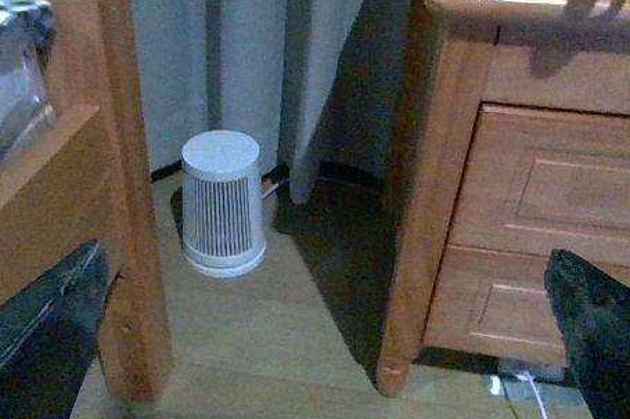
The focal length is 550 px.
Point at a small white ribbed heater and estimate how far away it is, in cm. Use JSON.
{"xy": [222, 202], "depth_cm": 78.3}
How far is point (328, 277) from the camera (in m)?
0.824
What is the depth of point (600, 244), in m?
0.483
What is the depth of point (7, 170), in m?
0.333
